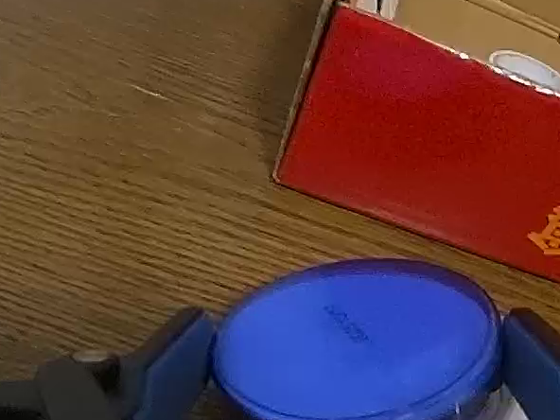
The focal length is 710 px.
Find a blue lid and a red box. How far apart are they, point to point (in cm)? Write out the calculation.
Blue lid: pixel (356, 356), depth ≈ 13.9 cm
Red box: pixel (554, 181), depth ≈ 21.5 cm
Offset in the image plane ≈ 6.9 cm
Depth offset = 21.5 − 13.9 = 7.6 cm
Total distance = √(offset in the image plane² + depth offset²) = √(6.9² + 7.6²) = 10.3 cm
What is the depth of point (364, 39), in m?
0.196
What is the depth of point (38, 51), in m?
0.245
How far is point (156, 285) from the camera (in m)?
0.187
